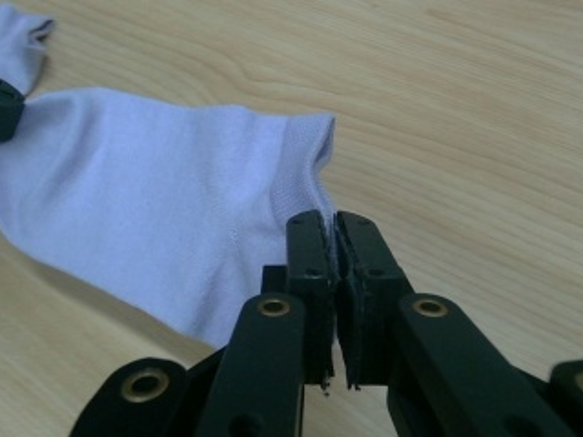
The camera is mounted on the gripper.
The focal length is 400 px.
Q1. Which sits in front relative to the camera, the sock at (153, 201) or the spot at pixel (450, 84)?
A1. the sock at (153, 201)

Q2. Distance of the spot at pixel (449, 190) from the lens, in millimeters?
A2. 194 millimeters

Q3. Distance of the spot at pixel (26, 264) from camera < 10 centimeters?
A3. no

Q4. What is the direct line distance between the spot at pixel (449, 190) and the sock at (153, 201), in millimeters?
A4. 137 millimeters

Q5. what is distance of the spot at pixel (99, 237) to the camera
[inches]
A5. 6.2 inches

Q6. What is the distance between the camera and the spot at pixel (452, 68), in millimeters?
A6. 232 millimeters

